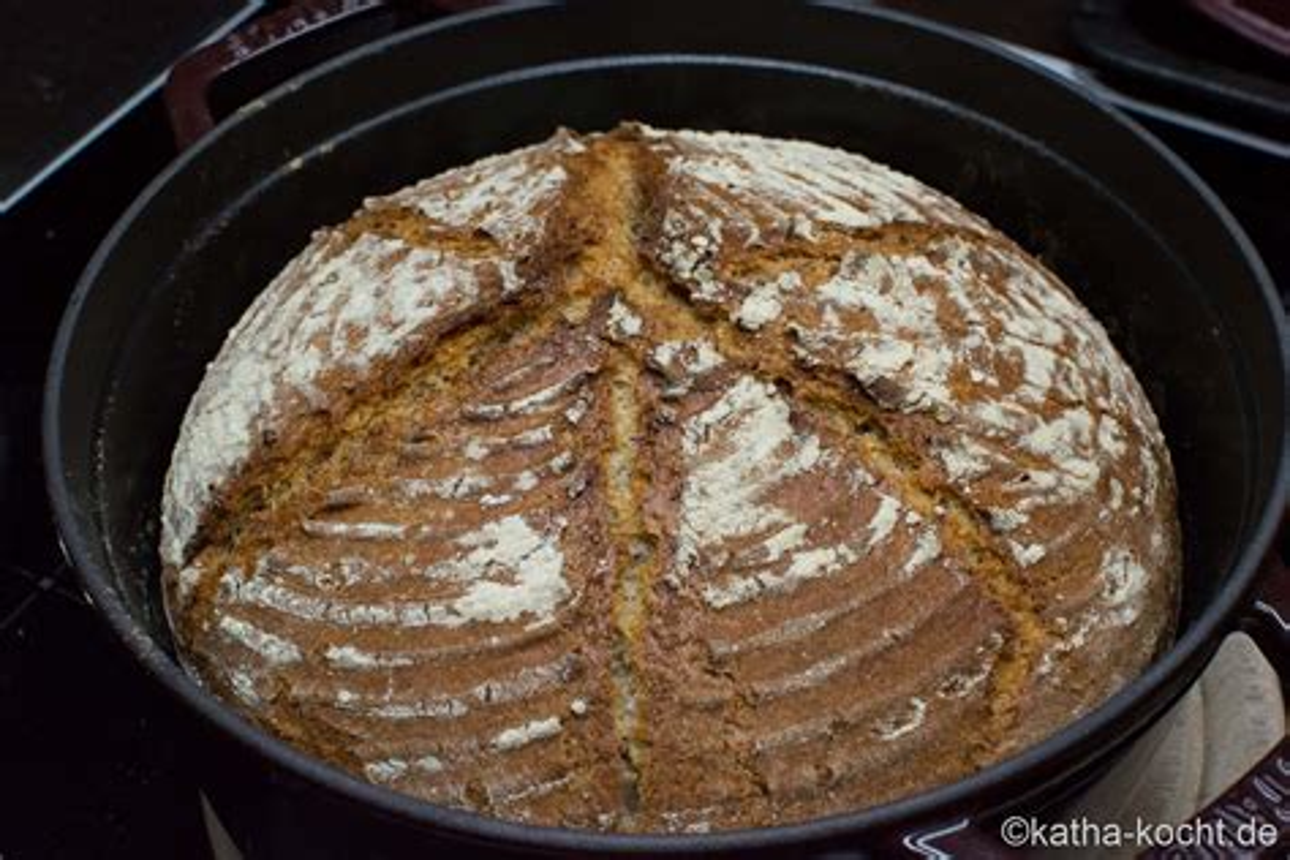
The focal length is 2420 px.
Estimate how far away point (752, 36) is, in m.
0.644
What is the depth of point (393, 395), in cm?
54.5
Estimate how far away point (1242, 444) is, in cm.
56.8
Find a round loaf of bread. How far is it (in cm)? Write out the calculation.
Position in the image: (668, 493)
Edges: (170, 493), (1174, 493)
Size in pixels = 1174 - 170 = 1004 px
Physical size ≈ 22.0 cm
Depth = focal length × physical size / size in pixels = 2420 × 22.0 / 1004 = 53.0 cm
